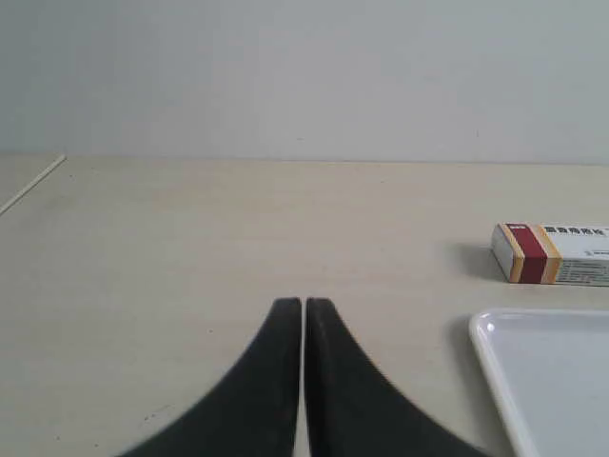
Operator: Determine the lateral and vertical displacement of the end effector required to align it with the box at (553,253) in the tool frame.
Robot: right: 22.8 cm; down: 12.0 cm
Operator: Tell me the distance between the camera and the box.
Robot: ~43.3 cm
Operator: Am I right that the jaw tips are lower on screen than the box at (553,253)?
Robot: yes
